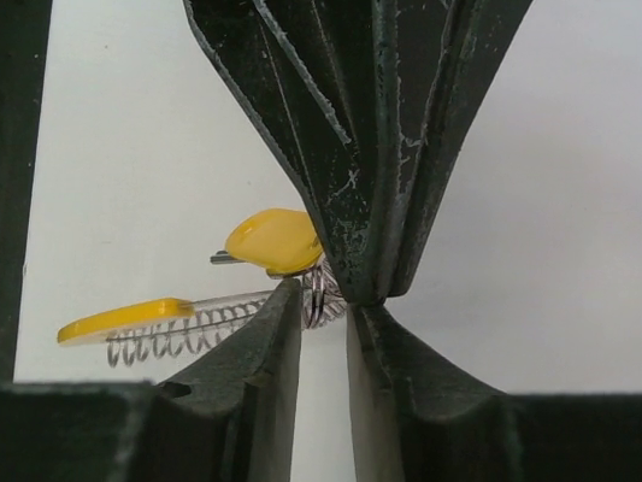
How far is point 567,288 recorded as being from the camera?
41.1cm

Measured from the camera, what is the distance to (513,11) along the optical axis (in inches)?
3.47

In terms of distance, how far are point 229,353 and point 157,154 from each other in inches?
9.65

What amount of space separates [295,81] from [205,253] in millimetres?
218

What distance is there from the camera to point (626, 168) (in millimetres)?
456

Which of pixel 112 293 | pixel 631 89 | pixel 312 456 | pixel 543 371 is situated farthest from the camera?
pixel 631 89

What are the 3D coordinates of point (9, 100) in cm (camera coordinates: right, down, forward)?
(-17.6, -7.9, 29.1)

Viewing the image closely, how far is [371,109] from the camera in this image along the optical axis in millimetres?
91

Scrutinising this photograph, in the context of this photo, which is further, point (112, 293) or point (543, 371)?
point (543, 371)

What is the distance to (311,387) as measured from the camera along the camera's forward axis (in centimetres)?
32.5

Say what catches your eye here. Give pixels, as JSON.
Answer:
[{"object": "orange-headed key", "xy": [275, 240]}, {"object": "keyring", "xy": [176, 329]}]

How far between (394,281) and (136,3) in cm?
29.0

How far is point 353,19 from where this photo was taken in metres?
0.088

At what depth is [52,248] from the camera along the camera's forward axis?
28.5 centimetres

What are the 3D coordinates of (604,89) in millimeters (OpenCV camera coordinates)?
(257, -137, 460)

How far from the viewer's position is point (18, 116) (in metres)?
0.292

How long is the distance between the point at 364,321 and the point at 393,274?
12 mm

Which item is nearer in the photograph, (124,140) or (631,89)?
(124,140)
